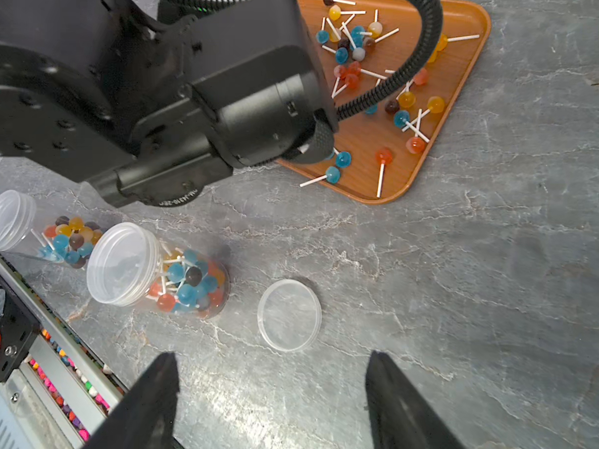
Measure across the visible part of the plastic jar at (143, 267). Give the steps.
Actual size ~ 12.1 cm
Edge pixels: (89, 258), (227, 282)
Apparent size = sqrt((227 - 89)**2 + (282 - 258)**2) = 140 px
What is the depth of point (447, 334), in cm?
24.5
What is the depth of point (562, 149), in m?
0.261
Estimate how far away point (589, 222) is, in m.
0.238
